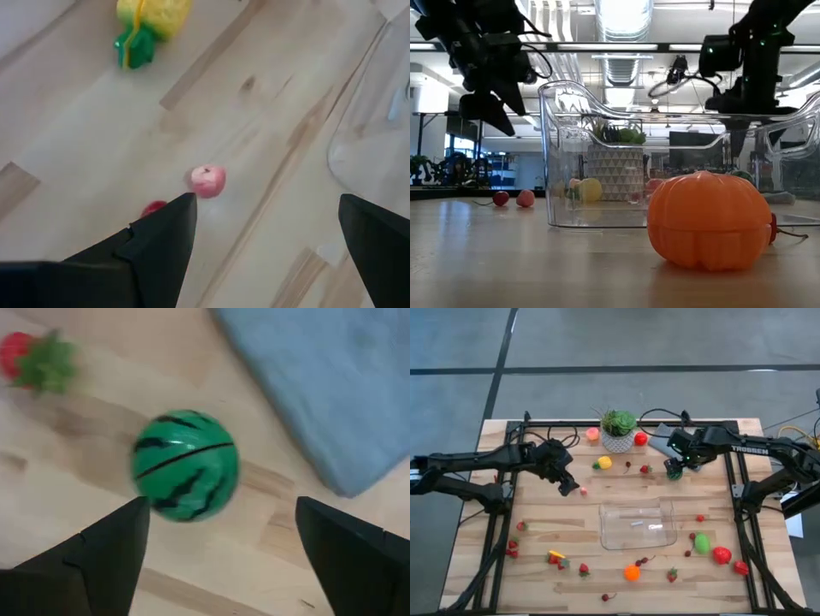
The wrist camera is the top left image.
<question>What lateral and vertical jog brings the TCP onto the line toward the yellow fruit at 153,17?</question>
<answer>left 74 millimetres, up 81 millimetres</answer>
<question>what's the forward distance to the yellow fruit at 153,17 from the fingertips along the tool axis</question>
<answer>~117 millimetres</answer>
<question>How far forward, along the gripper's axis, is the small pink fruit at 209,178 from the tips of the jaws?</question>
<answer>~94 millimetres</answer>
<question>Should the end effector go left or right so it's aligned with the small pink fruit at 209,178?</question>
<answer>left</answer>
